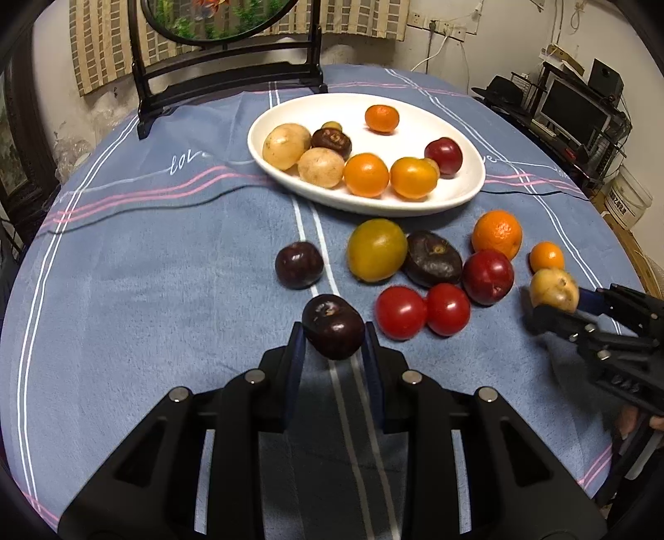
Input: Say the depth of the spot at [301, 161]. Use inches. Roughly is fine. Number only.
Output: 8
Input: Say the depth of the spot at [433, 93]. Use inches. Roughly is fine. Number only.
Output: 17
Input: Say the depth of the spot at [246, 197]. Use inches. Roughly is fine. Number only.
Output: 8
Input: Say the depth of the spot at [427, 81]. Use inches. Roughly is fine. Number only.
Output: 19
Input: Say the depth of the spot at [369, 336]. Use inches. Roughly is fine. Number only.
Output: 4
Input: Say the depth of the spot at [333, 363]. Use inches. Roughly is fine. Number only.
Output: 5
